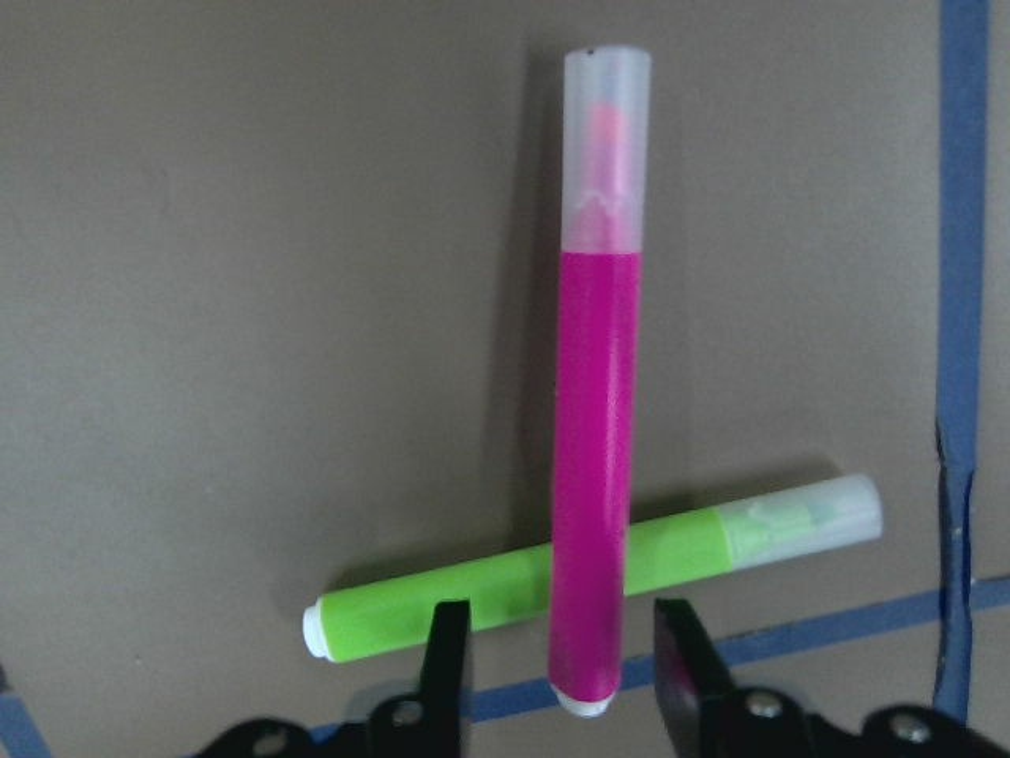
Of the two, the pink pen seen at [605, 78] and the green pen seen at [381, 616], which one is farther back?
green pen

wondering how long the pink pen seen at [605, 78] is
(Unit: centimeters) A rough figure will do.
13

